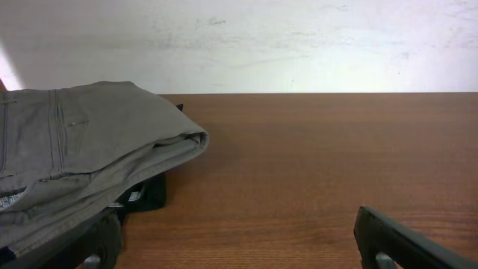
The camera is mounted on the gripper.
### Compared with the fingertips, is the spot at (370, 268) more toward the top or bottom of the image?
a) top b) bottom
b

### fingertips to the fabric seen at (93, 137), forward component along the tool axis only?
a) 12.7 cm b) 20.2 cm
b

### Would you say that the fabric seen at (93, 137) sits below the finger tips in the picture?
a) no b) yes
a

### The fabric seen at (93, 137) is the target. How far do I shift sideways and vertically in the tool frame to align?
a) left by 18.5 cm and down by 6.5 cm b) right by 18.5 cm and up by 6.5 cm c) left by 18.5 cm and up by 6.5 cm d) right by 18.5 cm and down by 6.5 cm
a

